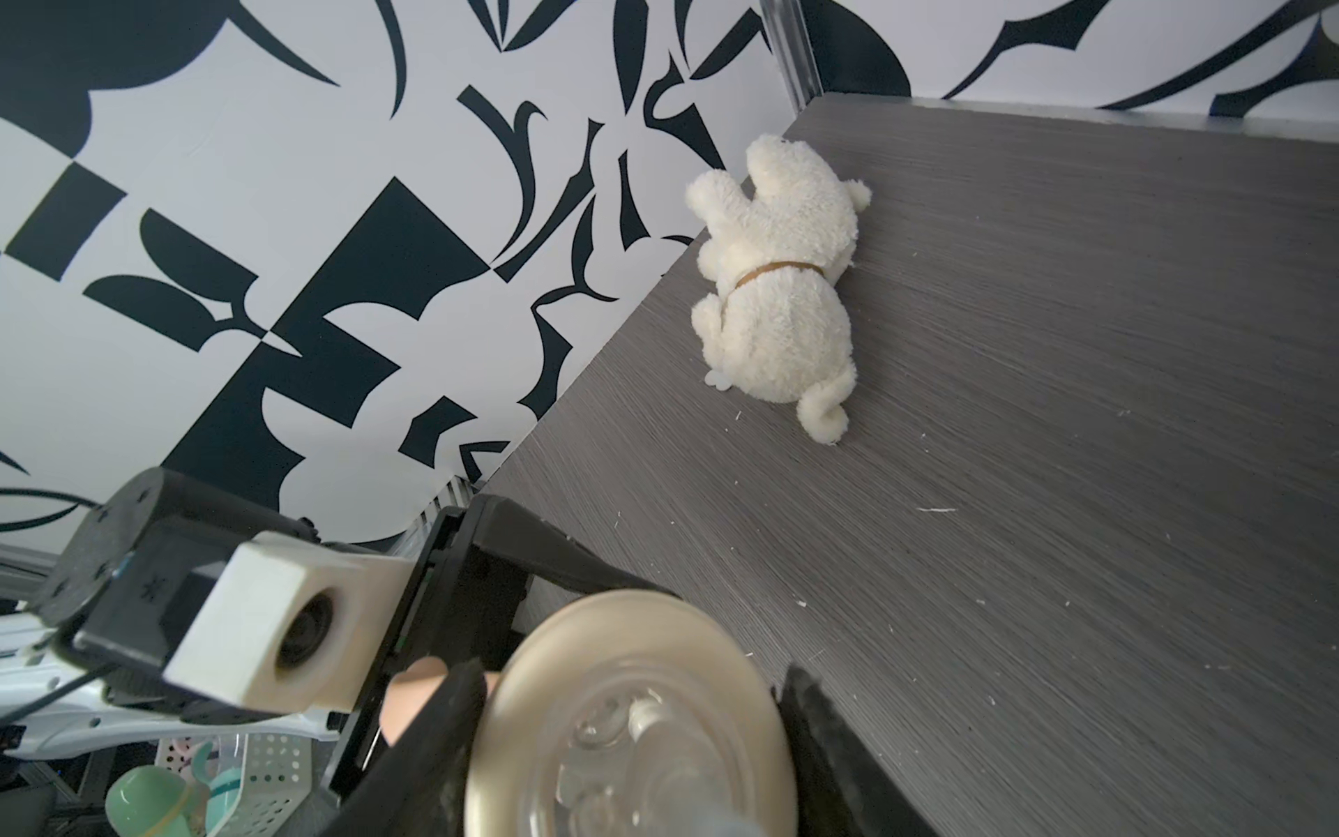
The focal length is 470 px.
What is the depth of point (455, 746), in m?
0.08
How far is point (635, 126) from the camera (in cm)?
59.1
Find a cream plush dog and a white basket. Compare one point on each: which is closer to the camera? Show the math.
Cream plush dog: at (774, 323), depth: about 37.5 cm
White basket: at (276, 757), depth: about 56.3 cm
Depths: 37.5 < 56.3
Closer: cream plush dog
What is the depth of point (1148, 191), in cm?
35.3
